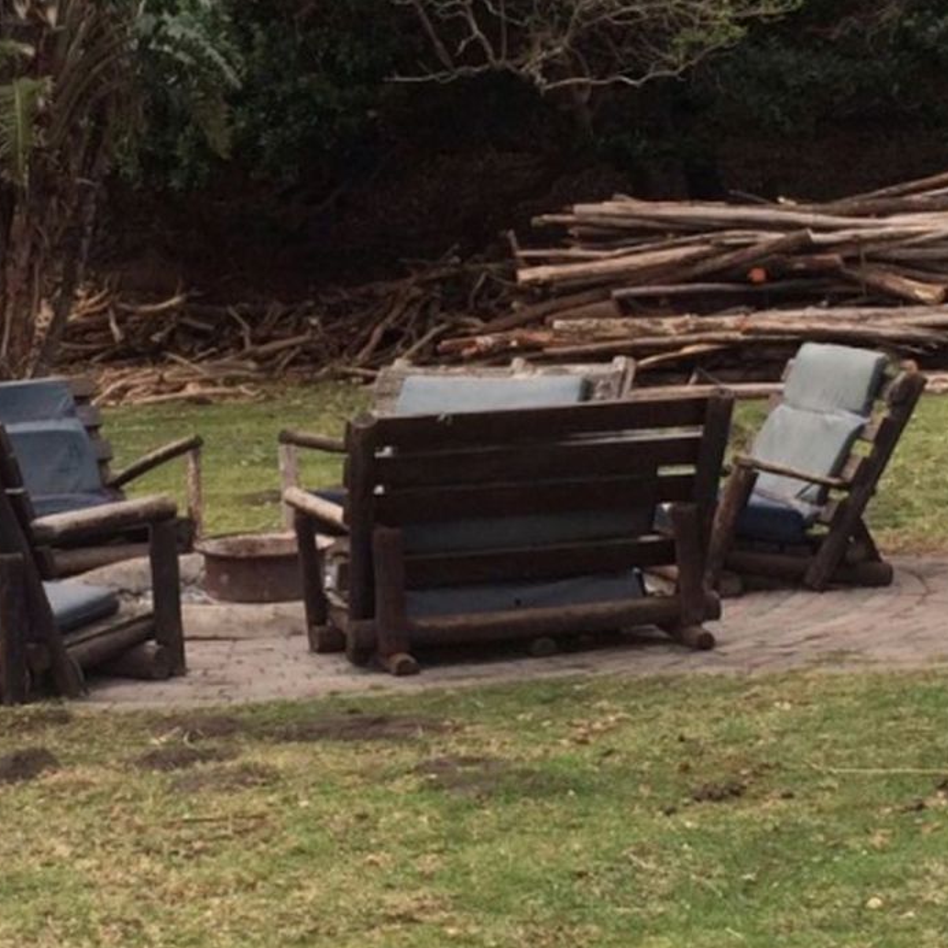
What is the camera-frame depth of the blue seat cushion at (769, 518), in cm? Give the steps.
Edges: (737, 522), (811, 522)
Actual size across the view: about 31.4 cm
Apparent size = 811 - 737 = 74 px
Focal length: about 1990 px
Depth = focal length * actual size / apparent size = 1990 * 31.4 / 74 = 844.4 cm
